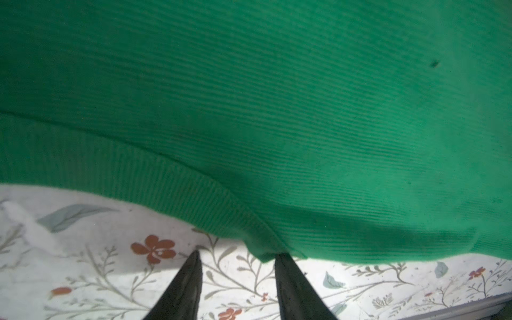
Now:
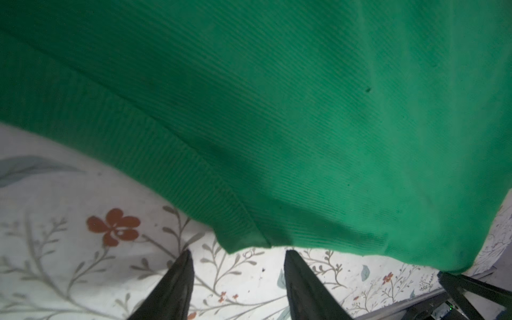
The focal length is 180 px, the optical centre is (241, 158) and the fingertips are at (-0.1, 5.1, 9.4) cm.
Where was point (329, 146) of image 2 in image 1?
[376, 144]
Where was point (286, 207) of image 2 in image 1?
[323, 219]
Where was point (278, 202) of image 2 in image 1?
[311, 214]
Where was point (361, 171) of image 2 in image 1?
[430, 162]
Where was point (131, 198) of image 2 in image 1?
[161, 225]
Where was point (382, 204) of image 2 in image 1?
[466, 195]
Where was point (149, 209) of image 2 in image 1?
[179, 232]
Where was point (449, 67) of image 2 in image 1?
out of view
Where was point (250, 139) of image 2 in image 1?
[269, 157]
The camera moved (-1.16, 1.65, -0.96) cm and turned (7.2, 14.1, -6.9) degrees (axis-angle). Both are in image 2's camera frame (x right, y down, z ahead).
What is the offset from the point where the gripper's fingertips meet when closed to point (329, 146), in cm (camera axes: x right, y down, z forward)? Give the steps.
Match in image 1: (376, 144)
Lens distortion: small
Corrected for the turn = (376, 144) rotated by (-7.2, -14.1, 6.9) degrees = (316, 179)
Shift in y = 179 − 146 = 33 px
Pixels from centre = 179 − 158 = 21 px
Depth = (focal length × move down − pixels from centre × move ahead) / shift = (180 × 1.65 − 21 × (-0.96)) / 33 = (297 − (-20.16)) / 33 = 317.16 / 33 = 9.6 cm
Right of the camera = (x − centre x) × depth / focal length = (329 − 241) × 9.6 / 180 = 4.7 cm
Down from the camera = (y − centre y) × depth / focal length = (146 − 158) × 9.6 / 180 = -0.6 cm
Offset = (right, down, depth) − fingertips = (4.7, -0.6, 9.6) − (-0.1, 5.1, 9.4) = (4.8, -5.7, 0.2) cm
Is that point where the fingertips would close? no
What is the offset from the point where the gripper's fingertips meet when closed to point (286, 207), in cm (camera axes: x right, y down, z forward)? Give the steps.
Match in image 1: (323, 219)
Lens distortion: small
Corrected for the turn = (323, 219) rotated by (-7.2, -14.1, 6.9) degrees = (268, 247)
Shift in y = 247 − 207 = 40 px
Pixels from centre = 247 − 158 = 89 px
Depth = (focal length × move down − pixels from centre × move ahead) / shift = (180 × 1.65 − 89 × (-0.96)) / 40 = (297 − (-85.44)) / 40 = 382.44 / 40 = 9.6 cm
Right of the camera = (x − centre x) × depth / focal length = (286 − 241) × 9.6 / 180 = 2.4 cm
Down from the camera = (y − centre y) × depth / focal length = (207 − 158) × 9.6 / 180 = 2.6 cm
Offset = (right, down, depth) − fingertips = (2.4, 2.6, 9.6) − (-0.1, 5.1, 9.4) = (2.5, -2.5, 0.2) cm
Is that point where the fingertips would close? no
